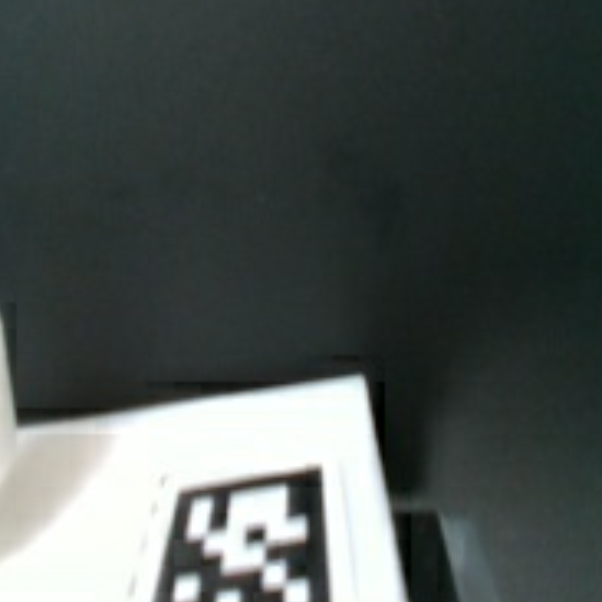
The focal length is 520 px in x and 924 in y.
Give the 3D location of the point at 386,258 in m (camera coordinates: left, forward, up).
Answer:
(-0.015, 0.089, 0.004)

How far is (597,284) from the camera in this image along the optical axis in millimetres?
89

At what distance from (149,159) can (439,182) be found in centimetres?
4.8

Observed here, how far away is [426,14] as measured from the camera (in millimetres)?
82

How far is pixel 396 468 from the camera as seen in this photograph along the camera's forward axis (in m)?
0.095

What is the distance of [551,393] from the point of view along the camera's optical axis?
92mm

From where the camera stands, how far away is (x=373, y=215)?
8.8cm

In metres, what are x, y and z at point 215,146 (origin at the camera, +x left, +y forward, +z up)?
(0.014, 0.086, 0.014)

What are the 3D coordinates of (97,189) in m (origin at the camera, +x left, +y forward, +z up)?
(0.034, 0.087, 0.011)

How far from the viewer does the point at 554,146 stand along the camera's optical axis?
85 mm

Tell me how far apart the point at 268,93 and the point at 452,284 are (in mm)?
36

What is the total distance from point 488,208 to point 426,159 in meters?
0.012

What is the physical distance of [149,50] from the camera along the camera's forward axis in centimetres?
8.4

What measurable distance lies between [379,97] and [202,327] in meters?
0.038

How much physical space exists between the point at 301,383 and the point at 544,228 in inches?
1.75

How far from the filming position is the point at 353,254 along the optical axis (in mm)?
89

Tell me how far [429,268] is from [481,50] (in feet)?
0.071

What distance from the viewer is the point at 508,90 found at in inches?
3.31
